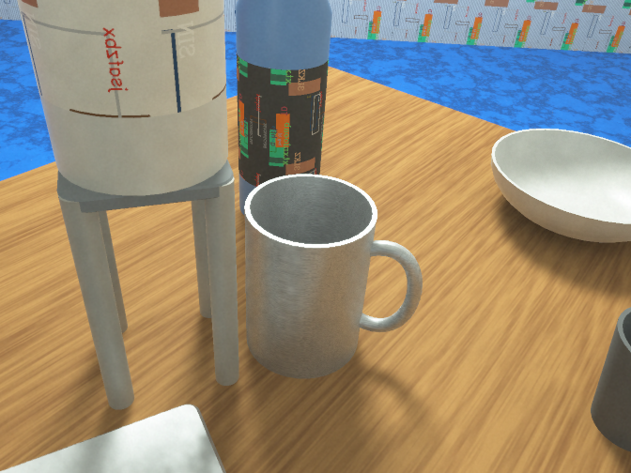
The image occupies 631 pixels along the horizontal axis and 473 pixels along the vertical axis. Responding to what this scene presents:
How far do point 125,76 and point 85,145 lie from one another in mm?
41

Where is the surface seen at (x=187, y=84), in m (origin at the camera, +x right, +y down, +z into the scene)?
(-0.057, -0.067, 0.252)

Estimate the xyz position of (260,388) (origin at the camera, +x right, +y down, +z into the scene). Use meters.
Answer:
(-0.036, 0.101, 0.376)

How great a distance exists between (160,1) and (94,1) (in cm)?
2.4

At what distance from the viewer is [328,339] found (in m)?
0.366

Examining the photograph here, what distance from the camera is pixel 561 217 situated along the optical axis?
490 millimetres

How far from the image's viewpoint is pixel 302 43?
0.428m

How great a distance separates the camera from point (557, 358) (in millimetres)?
413

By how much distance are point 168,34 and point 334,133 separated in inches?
18.42

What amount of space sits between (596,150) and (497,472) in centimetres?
42.3

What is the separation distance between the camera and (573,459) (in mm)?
345

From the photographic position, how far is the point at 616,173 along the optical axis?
0.606 m

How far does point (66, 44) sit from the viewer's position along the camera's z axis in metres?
0.231

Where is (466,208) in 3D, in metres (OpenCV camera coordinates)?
(0.155, -0.028, 0.573)

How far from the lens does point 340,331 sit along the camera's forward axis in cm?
36.8

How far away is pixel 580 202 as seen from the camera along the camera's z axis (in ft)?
1.938

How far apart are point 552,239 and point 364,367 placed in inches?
10.13

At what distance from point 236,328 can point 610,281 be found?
13.48 inches
